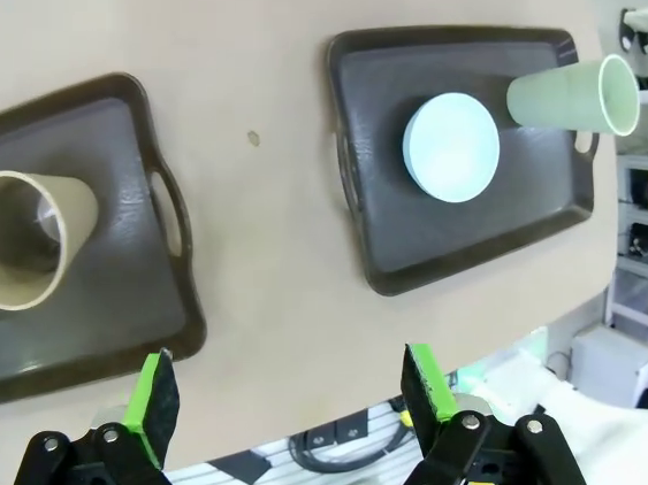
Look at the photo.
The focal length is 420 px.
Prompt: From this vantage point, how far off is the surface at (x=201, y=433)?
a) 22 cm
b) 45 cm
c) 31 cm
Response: b

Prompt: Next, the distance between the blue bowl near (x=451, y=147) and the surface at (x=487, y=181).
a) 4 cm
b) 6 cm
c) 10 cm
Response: b

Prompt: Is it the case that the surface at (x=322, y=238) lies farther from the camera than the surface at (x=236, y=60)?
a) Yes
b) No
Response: a

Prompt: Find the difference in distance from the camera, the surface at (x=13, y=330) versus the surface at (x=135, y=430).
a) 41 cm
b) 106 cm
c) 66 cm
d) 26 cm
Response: d

